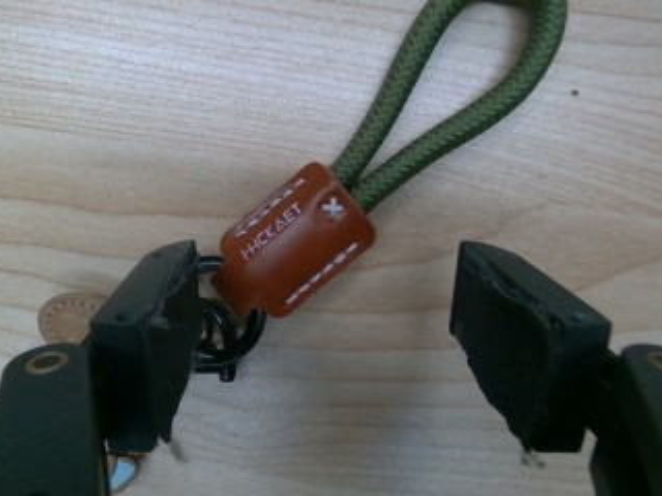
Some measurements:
> From the camera, how far is the brown leather tag at pixel x=303, y=242?
A. 10.3 cm B. 5.3 cm C. 2.7 cm D. 1.4 cm
A
> Estimate the distance between the camera and the surface at x=567, y=319.
A. 6.8 cm B. 14.3 cm C. 3.2 cm
A
> the depth at the surface at x=365, y=236?
A. 10.5 cm B. 17.5 cm
A
> depth from camera for the surface at x=307, y=377
A. 39.9 cm B. 22.1 cm C. 12.2 cm
C
